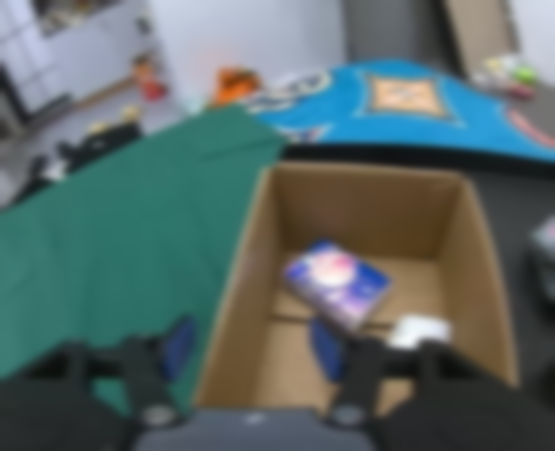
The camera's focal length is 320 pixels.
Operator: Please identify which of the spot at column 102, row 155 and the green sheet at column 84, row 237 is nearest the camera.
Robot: the green sheet at column 84, row 237
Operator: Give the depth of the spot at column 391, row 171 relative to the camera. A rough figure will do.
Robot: 221 millimetres
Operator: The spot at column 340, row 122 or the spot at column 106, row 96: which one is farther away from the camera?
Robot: the spot at column 106, row 96
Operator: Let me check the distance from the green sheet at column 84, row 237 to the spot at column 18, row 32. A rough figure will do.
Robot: 3021 millimetres
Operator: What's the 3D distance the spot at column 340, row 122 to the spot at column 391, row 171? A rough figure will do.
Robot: 284 millimetres
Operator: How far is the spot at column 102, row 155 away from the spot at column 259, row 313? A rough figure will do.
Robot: 1052 millimetres
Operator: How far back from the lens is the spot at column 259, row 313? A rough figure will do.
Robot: 216 millimetres
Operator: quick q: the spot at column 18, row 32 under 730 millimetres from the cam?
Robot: nope
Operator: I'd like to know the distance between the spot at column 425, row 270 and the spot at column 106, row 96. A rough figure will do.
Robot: 2691 millimetres
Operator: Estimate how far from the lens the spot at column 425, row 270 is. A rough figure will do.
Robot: 260 millimetres
